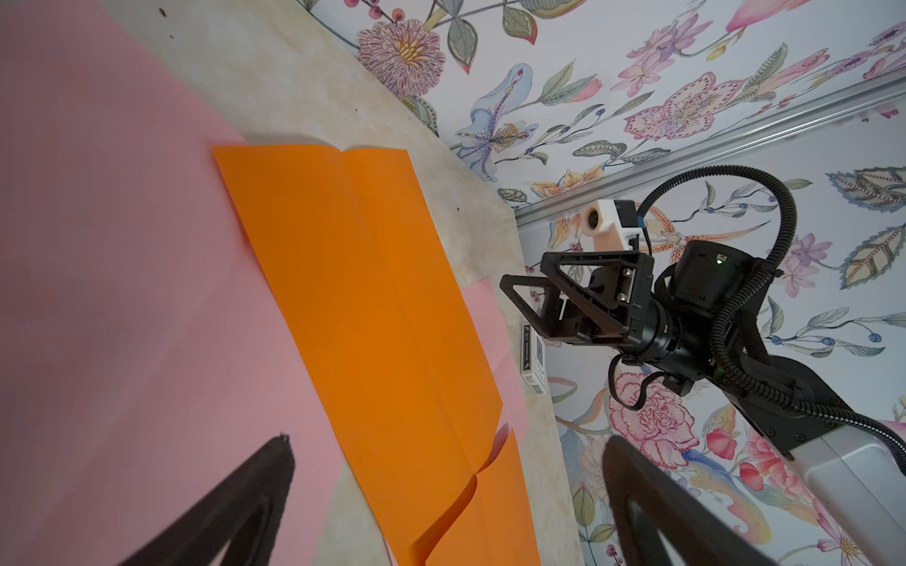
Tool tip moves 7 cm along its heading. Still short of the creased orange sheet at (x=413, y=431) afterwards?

yes

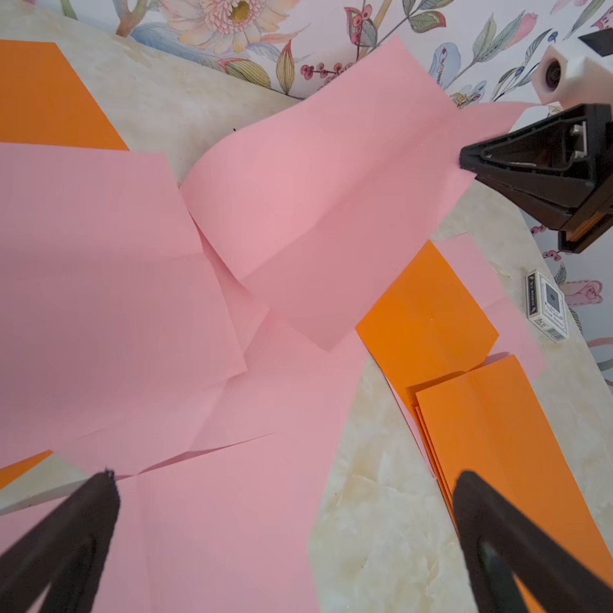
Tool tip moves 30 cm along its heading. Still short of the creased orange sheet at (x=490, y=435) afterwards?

no

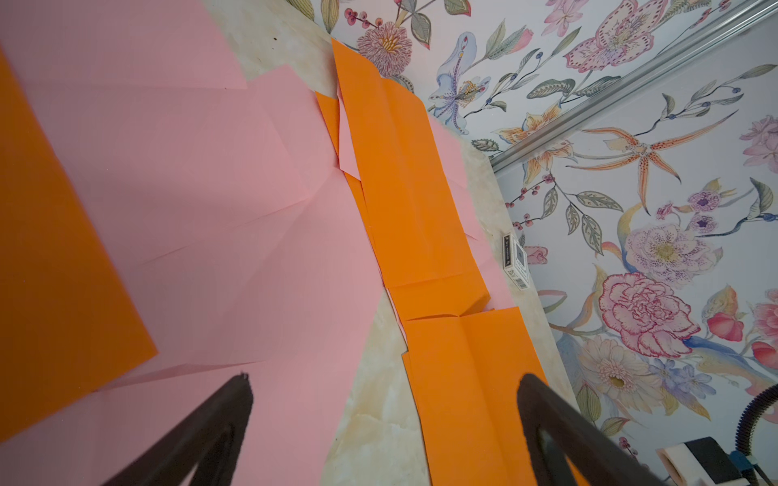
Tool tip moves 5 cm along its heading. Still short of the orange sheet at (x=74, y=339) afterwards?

no

